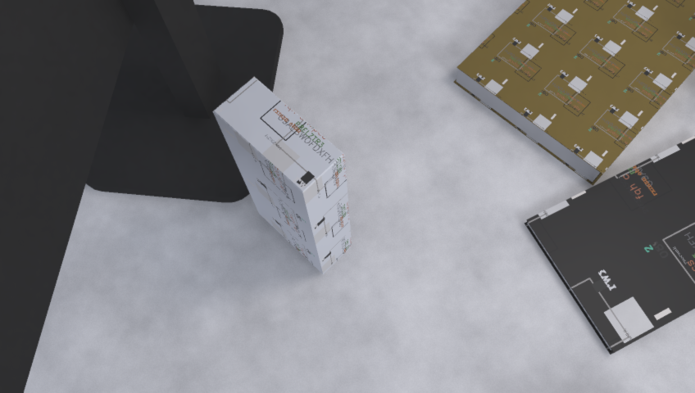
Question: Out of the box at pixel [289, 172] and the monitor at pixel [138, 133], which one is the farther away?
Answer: the monitor

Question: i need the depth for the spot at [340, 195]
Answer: 432 millimetres

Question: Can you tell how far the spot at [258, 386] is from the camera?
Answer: 510 millimetres

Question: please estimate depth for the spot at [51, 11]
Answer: 361 millimetres

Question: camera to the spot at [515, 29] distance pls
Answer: 609 millimetres

